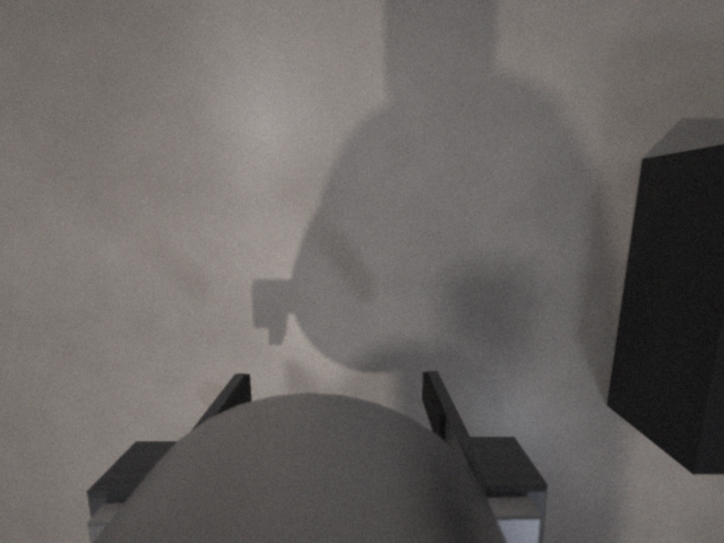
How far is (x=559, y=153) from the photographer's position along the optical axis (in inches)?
6.71

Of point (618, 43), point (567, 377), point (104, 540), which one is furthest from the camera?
point (567, 377)

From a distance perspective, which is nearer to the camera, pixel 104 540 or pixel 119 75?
pixel 104 540

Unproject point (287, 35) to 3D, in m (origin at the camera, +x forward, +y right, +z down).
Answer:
(0.161, -0.034, -0.108)

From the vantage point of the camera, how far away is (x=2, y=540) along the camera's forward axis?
0.683ft

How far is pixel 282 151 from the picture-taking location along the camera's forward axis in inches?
6.70

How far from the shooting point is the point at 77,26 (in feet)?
0.527

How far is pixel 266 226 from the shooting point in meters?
0.176

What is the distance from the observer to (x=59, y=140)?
0.555 feet

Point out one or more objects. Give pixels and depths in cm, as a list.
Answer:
- block [675,311]: 15.1 cm

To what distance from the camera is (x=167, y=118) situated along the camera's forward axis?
0.168 metres

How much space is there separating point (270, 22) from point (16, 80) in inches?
4.82

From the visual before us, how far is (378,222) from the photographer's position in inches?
6.93

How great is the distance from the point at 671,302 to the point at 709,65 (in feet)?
0.371

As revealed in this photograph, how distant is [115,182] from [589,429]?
0.281 meters

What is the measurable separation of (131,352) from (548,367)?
0.223m

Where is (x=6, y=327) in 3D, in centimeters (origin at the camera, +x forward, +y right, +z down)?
(18.5, -18.7, 2.9)

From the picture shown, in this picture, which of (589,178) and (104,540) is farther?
(589,178)
